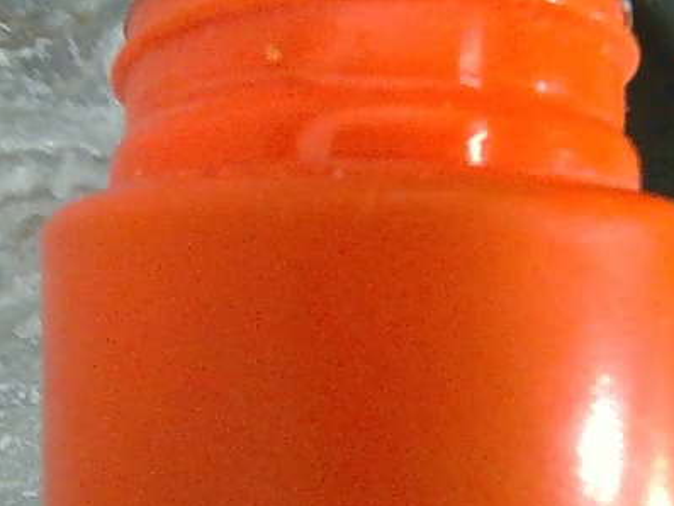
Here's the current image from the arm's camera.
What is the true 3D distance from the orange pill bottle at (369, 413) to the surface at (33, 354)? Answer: 187 mm.
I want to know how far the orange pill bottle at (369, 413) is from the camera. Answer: 46 mm.
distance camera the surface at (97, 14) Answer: 246 mm.
